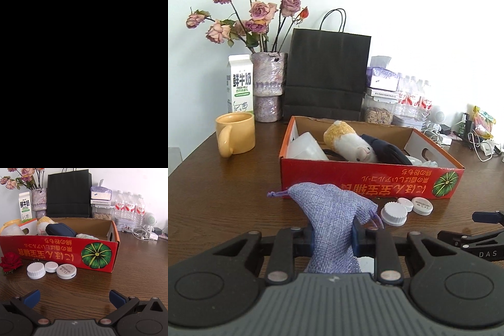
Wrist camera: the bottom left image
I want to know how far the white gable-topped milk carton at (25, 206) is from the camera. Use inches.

21.3 in.

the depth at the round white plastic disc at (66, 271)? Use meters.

0.203 m.

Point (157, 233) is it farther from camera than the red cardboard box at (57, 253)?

Yes.

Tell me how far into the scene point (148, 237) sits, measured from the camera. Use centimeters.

46.4 cm.

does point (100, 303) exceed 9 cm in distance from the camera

Yes.

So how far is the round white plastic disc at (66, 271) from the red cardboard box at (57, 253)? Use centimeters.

4.4 cm.

